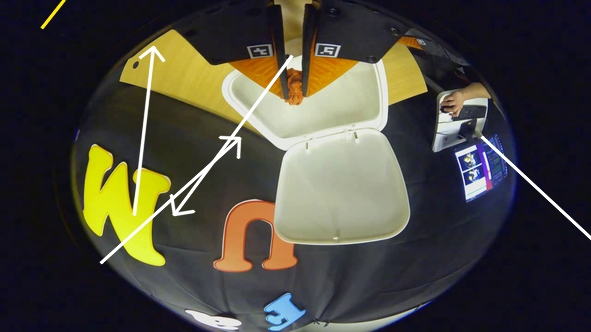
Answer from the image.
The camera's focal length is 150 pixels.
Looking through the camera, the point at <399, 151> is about 61.2 cm away.
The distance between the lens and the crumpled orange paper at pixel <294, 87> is 11.9 cm.
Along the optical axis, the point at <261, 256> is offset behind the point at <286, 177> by 16.3 cm.
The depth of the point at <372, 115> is 20.1 cm.
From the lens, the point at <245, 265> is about 35.9 cm away.
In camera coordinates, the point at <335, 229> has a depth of 16.7 cm.
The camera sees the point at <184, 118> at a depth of 37.6 cm.
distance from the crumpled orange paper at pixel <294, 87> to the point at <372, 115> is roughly 14.9 cm
